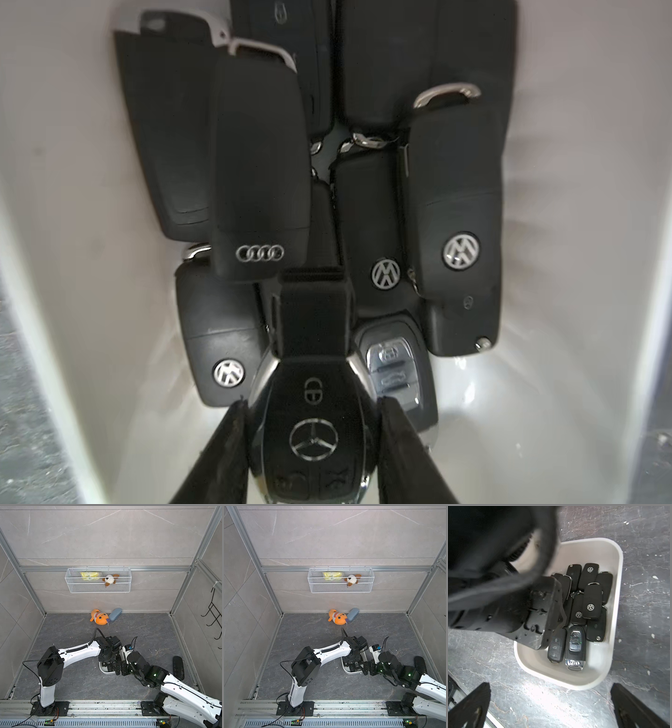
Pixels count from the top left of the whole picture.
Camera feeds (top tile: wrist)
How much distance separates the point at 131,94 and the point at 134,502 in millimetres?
122

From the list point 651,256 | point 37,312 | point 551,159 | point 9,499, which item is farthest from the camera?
point 9,499

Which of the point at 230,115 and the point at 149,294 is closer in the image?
the point at 230,115

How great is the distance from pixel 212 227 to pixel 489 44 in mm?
111

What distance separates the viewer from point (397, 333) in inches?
5.45

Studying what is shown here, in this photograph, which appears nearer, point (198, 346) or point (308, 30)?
point (308, 30)

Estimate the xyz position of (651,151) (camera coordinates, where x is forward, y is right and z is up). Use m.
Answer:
(0.085, 0.080, 0.024)

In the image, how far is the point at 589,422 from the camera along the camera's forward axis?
11.5cm

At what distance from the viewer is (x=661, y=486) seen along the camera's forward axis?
217mm

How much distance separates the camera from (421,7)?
4.10 inches

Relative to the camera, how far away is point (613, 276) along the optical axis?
0.318 feet

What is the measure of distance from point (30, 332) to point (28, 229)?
0.022m

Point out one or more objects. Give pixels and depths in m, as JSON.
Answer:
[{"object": "storage box", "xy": [52, 220], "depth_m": 0.072}]

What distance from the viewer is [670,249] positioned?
87 millimetres

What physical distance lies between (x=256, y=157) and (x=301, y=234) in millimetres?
27

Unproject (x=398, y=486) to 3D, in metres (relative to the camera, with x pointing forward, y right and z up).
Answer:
(0.073, 0.014, -0.050)

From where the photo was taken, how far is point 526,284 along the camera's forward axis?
13.1cm

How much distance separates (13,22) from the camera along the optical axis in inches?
2.48
